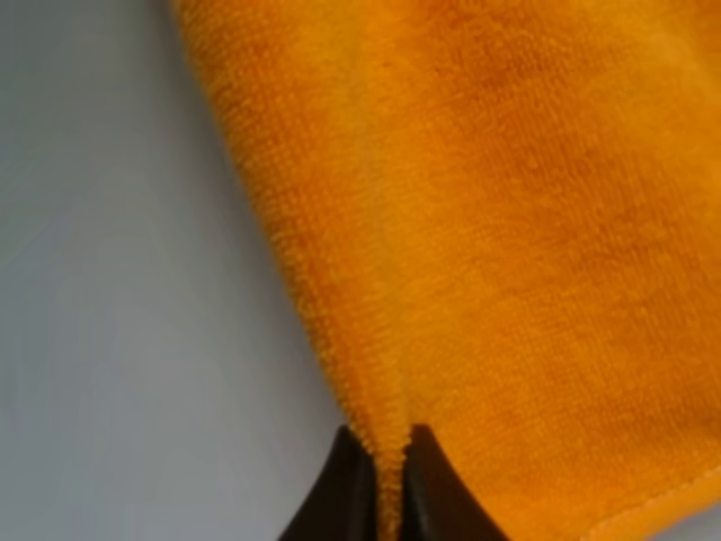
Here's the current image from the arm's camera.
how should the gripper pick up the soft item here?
pinch a fold or edge of it and lift slowly so it doesn't slip out.
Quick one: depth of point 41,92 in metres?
0.163 m
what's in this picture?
an orange fuzzy cloth lies against a plain grey surface, with the dark tips of a gripper at the bottom edge.
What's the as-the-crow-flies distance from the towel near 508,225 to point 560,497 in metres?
0.064 m
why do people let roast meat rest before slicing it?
resting helps the meat hold on to its juices when it's cut.
